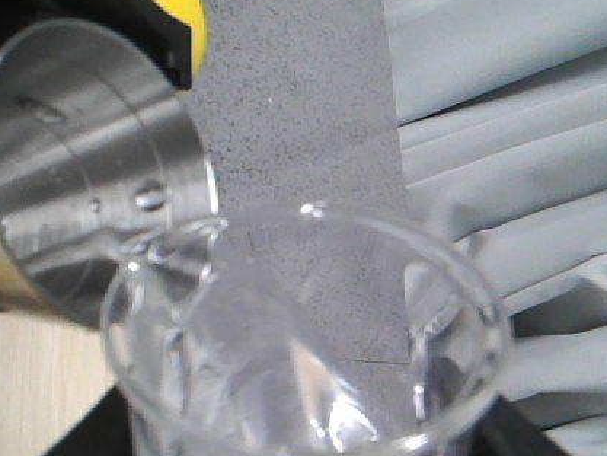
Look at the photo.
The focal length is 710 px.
The estimated depth of the spot at [539, 175] from the camera is 527mm.
The spot at [537, 63] lies at a distance from the spot at [229, 442] of about 552mm.
Seen from the camera, the spot at [92, 188] lies at a depth of 122mm.
Looking through the camera, the spot at [457, 344] is about 111mm away.
Of the spot at [229, 442] and the spot at [12, 388], the one sitting further away is the spot at [12, 388].
The depth of the spot at [537, 63] is 560mm.
The distance from the camera to the spot at [540, 41] is 552mm.
Going straight from the spot at [92, 188] to the spot at [12, 388] covers 130mm.
